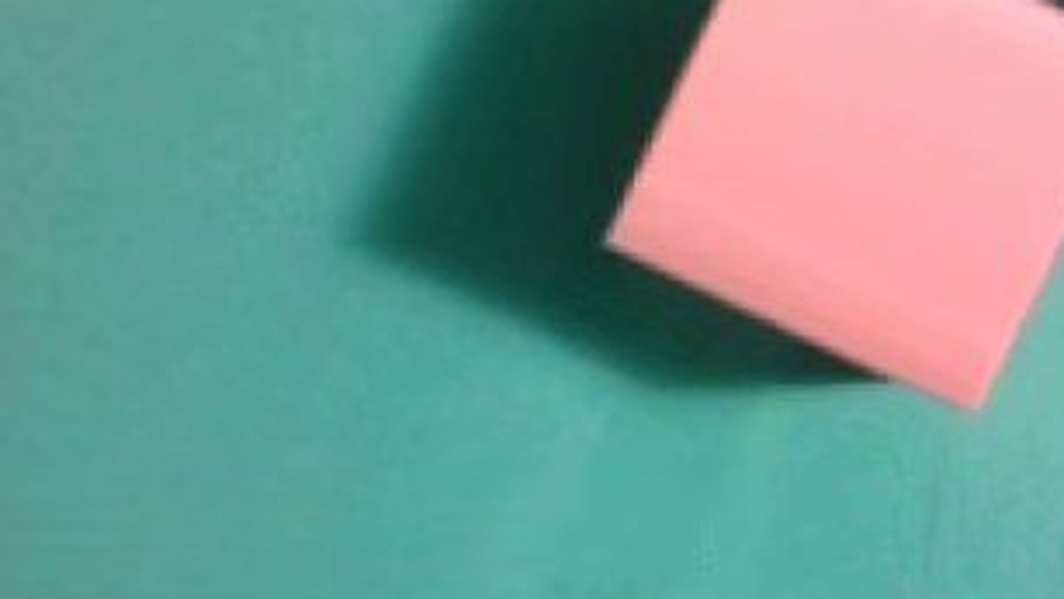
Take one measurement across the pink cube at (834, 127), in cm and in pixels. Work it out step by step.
Physical size: about 3.0 cm
Opposite edges: (690, 58), (1062, 236)
Size in the image = sqrt((1062 - 690)^2 + (236 - 58)^2) = 412 px
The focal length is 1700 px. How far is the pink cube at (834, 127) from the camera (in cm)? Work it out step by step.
Depth = focal length * physical size / size in the image = 1700 * 3.0 / 412 = 12.4 cm
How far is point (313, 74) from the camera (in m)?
0.151
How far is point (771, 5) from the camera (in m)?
0.123
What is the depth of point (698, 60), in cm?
12.2
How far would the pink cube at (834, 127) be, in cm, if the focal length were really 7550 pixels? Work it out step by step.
Depth = focal length * physical size / size in the image = 7550 * 3.0 / 412 = 55.0 cm
